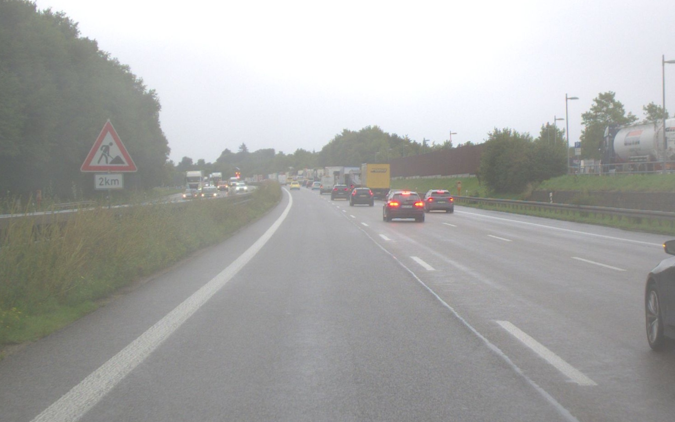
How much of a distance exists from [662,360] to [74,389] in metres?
5.32

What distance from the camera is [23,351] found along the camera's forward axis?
15.1 meters

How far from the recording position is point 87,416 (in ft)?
34.5

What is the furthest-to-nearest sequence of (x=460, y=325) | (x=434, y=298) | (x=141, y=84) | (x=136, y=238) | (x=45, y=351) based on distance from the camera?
(x=141, y=84) → (x=136, y=238) → (x=434, y=298) → (x=460, y=325) → (x=45, y=351)

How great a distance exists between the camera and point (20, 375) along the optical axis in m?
12.9

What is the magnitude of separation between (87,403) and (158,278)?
15.7 metres

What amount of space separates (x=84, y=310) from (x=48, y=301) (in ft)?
4.37

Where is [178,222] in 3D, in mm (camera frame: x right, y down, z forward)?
(-3516, 260, 34808)

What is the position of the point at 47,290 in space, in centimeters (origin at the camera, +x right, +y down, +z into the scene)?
(-354, 96, 1915)

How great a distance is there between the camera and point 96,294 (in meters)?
20.7

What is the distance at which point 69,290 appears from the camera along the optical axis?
65.6ft

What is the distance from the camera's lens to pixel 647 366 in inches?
538

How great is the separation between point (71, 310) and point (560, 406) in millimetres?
9334

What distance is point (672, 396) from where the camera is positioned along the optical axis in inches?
458

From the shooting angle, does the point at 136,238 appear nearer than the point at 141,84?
Yes

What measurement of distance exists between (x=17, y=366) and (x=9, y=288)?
14.0ft

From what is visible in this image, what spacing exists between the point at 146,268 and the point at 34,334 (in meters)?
9.75

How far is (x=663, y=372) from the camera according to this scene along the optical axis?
1340cm

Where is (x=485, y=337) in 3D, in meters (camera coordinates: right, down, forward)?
(1.55, 1.31, 16.50)

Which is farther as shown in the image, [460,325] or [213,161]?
[213,161]

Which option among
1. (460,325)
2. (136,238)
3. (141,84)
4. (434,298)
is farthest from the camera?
(141,84)

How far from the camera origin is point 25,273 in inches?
749

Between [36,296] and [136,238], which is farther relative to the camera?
[136,238]
